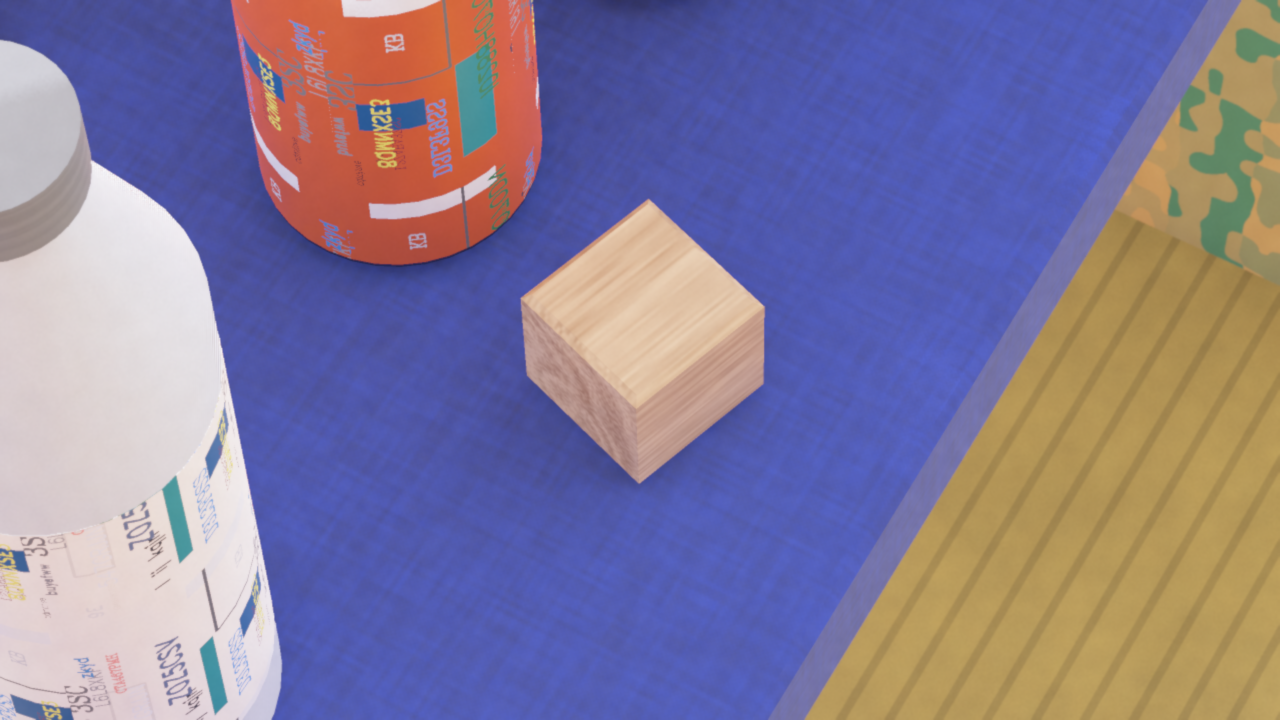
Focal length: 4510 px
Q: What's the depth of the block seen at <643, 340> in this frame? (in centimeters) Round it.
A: 79cm
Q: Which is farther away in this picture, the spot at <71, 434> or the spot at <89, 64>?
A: the spot at <89, 64>
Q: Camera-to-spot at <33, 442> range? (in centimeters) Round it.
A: 67cm
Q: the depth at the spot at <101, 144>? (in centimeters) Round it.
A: 85cm
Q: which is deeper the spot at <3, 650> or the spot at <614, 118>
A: the spot at <614, 118>
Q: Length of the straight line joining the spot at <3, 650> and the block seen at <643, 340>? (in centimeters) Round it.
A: 13cm
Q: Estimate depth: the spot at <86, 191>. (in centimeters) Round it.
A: 65cm
